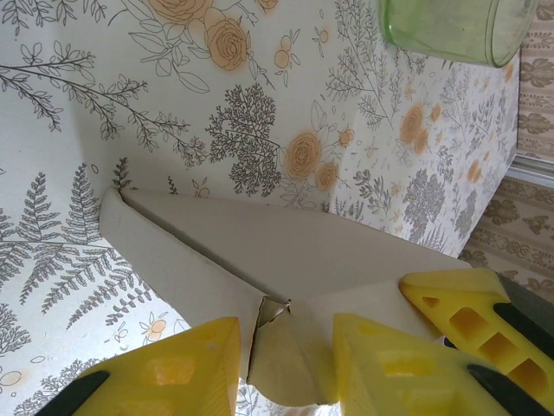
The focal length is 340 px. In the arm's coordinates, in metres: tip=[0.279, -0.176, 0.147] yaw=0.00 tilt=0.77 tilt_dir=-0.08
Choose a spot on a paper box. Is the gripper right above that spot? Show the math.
Paper box: at (281, 269)
Going straight down, the gripper lands at: (276, 323)
Error right in the picture ~ 0.023 m
Error up in the picture ~ -0.006 m (measured in the arm's xy plane; from this camera angle, the point appears above the landing spot)
Picture right, in the arm's axes = (cos(yaw), sin(yaw)) = (cos(0.00), sin(0.00)) = (1.000, 0.000)
Picture up, in the arm's axes = (-sin(yaw), cos(yaw)) = (0.000, 1.000)
Move = error right * picture right + error up * picture up = 0.023 * (1.000, 0.000) + (-0.006) * (0.000, 1.000) = (0.023, -0.006) m
Target = tip + move = (0.279, -0.176) + (0.023, -0.006) = (0.302, -0.182) m
Length of the move = sqrt(0.023**2 + (-0.006)**2) = 0.024 m
Lined up (within 0.02 m)? 0.024 >= 0.02, so no
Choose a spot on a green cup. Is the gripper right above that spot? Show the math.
Green cup: at (481, 32)
Going straight down, the gripper lands at: (276, 323)
Error right in the picture ~ 0.217 m
Error up in the picture ~ 0.068 m
Picture right, in the arm's axes = (cos(yaw), sin(yaw)) = (cos(0.00), sin(0.00)) = (1.000, 0.000)
Picture up, in the arm's axes = (-sin(yaw), cos(yaw)) = (0.000, 1.000)
Move = error right * picture right + error up * picture up = 0.217 * (1.000, 0.000) + 0.068 * (0.000, 1.000) = (0.217, 0.068) m
Target = tip + move = (0.279, -0.176) + (0.217, 0.068) = (0.496, -0.108) m
Length of the move = sqrt(0.217**2 + 0.068**2) = 0.227 m
Lined up (within 0.02 m)? 0.227 >= 0.02, so no
